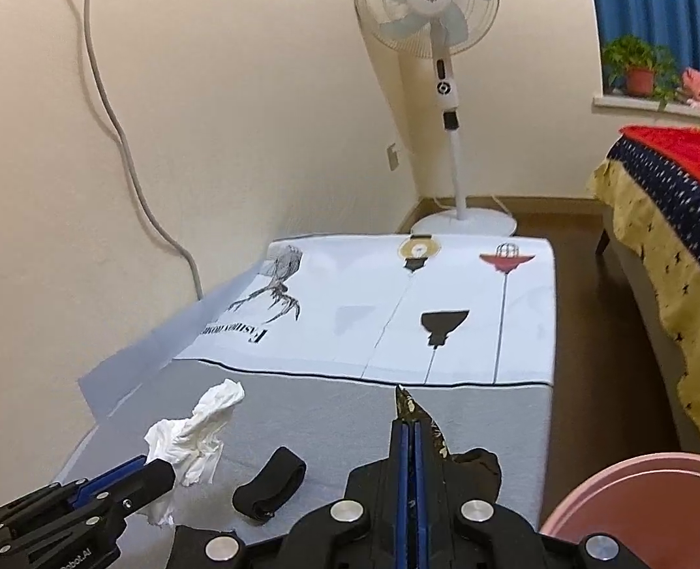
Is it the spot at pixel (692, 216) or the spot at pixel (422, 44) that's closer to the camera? The spot at pixel (692, 216)
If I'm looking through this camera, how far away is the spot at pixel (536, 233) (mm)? About 1408 mm
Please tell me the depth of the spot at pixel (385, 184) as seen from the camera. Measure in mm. About 1319 mm
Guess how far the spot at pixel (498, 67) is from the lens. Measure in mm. About 1274 mm
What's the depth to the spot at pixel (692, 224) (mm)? About 407 mm
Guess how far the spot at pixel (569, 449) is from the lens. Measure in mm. About 632 mm
